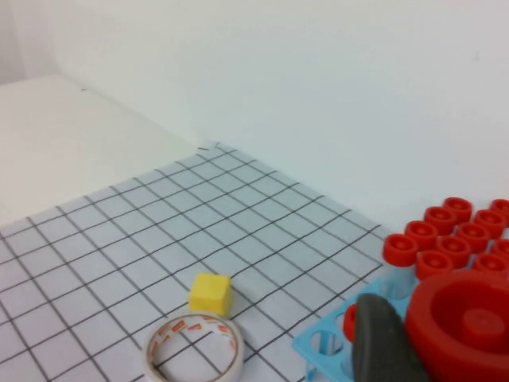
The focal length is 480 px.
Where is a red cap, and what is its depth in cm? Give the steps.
Pixel: (400, 247)
Opposite edges: (395, 266), (404, 234)
Size in pixels = √((404 − 395)² + (266 − 234)²) = 33 px
Physical size ≈ 3.2 cm
Depth = focal length × physical size ÷ size in pixels = 480 × 3.2 ÷ 33 = 46.5 cm
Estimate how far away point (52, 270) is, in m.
0.563
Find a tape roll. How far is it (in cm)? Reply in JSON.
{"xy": [193, 321], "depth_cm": 48.5}
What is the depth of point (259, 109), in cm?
76.8
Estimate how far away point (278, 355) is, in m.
0.463
